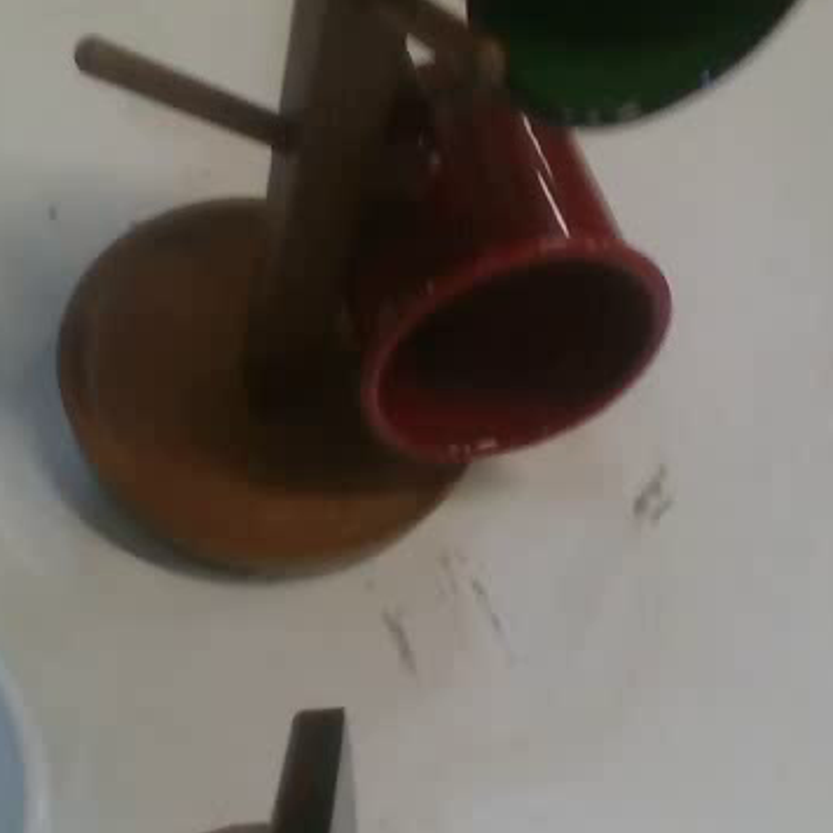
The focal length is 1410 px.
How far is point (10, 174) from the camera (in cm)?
52.1
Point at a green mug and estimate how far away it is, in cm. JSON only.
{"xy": [614, 26], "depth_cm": 33.2}
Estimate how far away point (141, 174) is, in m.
0.532
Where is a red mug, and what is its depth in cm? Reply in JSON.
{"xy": [508, 314], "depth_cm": 47.7}
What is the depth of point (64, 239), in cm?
51.1
